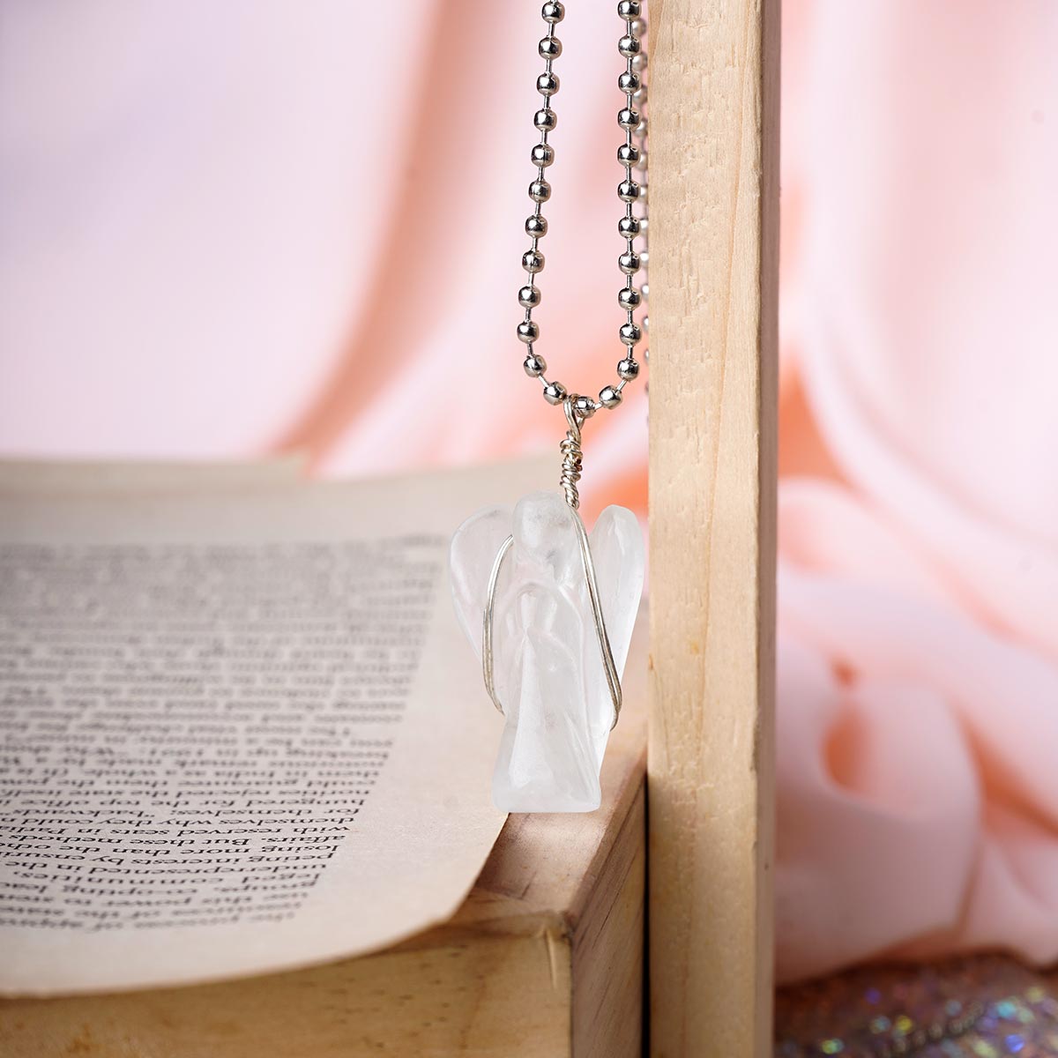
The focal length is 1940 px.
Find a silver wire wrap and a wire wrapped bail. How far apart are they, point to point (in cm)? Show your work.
Silver wire wrap: at (589, 581), depth ≈ 20.1 cm
Wire wrapped bail: at (571, 453), depth ≈ 20.6 cm
Gap in the image plane ≈ 1.4 cm
Depth gap = 20.6 − 20.1 = 0.5 cm
Total distance = √(gap in the image plane² + depth gap²) = √(1.4² + 0.5²) = 1.5 cm
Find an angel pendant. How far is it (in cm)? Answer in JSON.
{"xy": [549, 638], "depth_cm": 20.3}
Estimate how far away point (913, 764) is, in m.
0.288
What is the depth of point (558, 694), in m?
0.202
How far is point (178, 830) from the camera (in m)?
0.207
